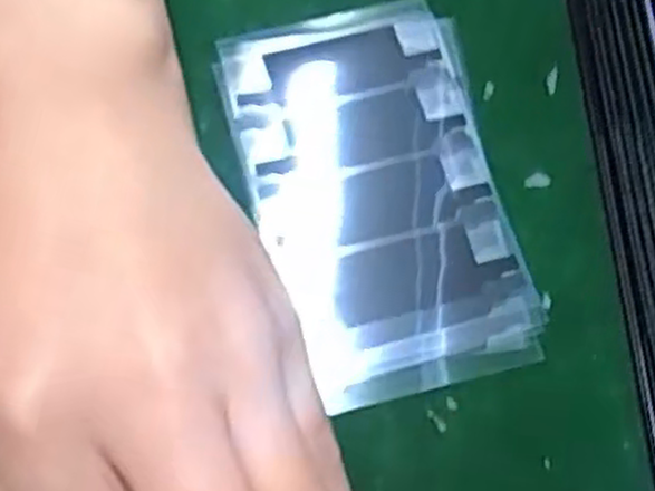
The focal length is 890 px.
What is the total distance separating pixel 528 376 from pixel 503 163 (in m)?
0.058

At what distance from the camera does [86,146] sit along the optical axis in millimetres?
185

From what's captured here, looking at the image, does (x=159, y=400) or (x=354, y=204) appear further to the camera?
(x=354, y=204)

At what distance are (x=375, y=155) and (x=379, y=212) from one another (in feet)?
0.055

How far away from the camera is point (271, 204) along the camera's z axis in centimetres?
23.0

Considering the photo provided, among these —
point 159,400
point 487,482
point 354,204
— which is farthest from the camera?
point 354,204

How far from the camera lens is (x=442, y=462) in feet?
0.682

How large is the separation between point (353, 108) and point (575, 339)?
85mm

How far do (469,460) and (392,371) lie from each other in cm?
2.8

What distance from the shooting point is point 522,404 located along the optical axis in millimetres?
213

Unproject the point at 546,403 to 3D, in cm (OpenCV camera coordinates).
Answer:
(5.3, 3.8, 21.3)

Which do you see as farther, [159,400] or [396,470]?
[396,470]

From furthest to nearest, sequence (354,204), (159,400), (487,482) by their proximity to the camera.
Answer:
(354,204) > (487,482) > (159,400)

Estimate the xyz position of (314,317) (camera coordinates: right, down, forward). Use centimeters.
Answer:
(-0.3, 1.8, 21.9)

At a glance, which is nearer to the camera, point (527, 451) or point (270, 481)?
point (270, 481)

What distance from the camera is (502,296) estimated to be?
22.1cm

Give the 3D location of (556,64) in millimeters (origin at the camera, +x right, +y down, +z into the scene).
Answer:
(63, -50, 246)

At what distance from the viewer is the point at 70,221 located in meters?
0.173

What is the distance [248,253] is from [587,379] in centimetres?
9.0

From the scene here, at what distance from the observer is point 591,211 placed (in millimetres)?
229

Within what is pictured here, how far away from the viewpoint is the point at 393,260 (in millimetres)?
225

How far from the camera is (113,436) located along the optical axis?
15.6 centimetres

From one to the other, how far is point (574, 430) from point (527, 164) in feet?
0.232
